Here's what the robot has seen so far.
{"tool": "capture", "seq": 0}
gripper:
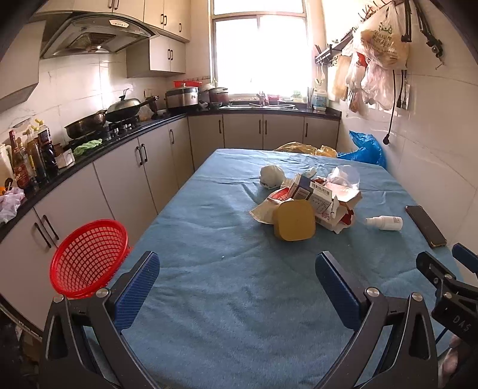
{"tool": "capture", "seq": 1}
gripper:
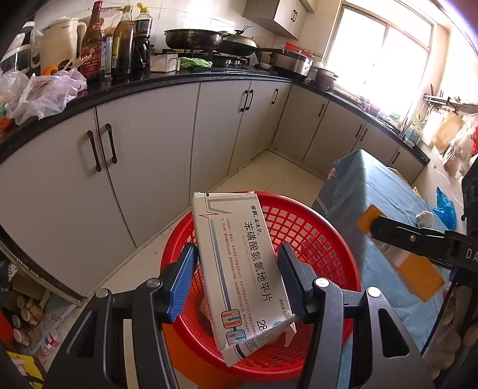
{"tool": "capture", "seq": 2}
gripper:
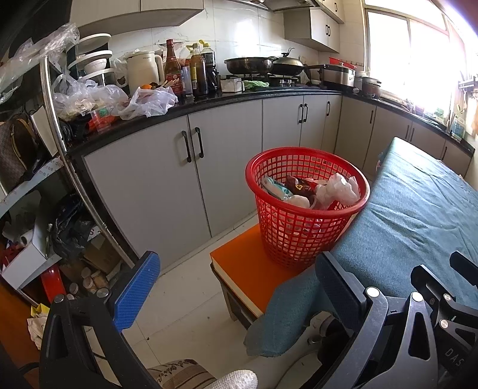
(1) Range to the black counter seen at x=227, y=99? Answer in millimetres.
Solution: About 654 millimeters
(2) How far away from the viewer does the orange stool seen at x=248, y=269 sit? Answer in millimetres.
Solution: About 343 millimeters
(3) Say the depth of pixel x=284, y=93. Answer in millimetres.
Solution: About 843 millimeters
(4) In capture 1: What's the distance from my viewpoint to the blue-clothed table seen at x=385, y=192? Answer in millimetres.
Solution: About 355 millimeters
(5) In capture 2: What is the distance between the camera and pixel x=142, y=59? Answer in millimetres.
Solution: About 536 millimeters
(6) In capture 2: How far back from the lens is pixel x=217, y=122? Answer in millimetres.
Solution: About 688 millimeters
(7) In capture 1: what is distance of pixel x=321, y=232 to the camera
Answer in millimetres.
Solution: About 219 millimeters
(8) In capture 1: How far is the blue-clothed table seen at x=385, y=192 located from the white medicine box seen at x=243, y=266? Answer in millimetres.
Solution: About 448 millimeters
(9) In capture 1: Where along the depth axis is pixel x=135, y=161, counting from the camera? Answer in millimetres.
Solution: About 533 millimeters
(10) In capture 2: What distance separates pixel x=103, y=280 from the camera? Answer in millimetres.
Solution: About 712 millimeters
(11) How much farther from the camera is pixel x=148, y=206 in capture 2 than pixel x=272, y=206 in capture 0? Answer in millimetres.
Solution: 339 millimeters
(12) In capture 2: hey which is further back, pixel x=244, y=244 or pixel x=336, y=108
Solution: Pixel x=336, y=108
